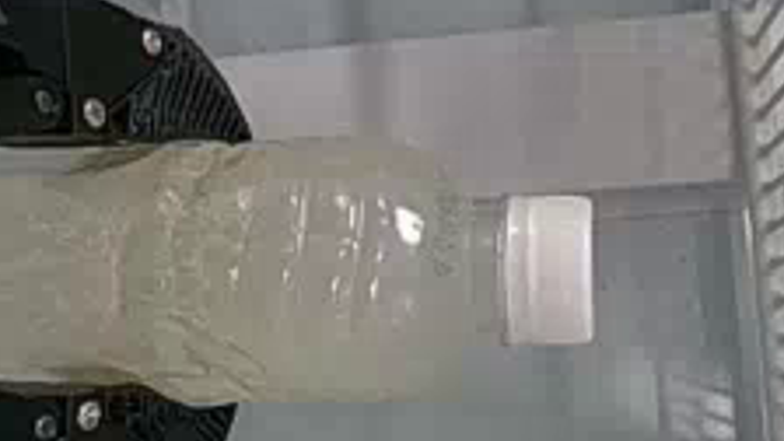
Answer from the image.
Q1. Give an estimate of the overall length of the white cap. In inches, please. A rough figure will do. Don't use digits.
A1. one inch

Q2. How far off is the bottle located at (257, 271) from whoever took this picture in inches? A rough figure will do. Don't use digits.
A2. six inches

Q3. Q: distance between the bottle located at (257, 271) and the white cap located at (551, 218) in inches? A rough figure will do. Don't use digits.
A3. two inches

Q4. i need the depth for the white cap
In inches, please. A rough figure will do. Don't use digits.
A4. six inches

